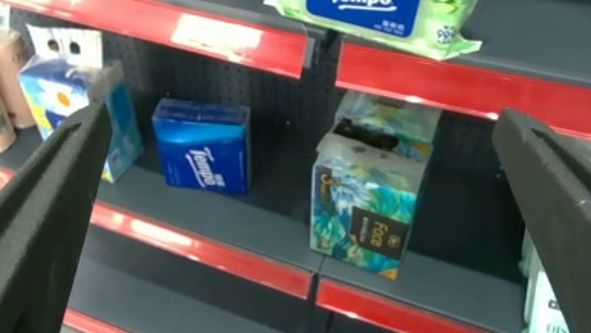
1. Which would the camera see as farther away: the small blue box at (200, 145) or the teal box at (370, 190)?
the small blue box
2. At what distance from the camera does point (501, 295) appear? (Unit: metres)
0.732 metres
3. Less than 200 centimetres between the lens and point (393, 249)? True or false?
true
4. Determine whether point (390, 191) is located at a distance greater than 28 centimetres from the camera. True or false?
true
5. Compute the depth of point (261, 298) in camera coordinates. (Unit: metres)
1.203 metres
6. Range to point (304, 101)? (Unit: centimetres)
93.4 centimetres
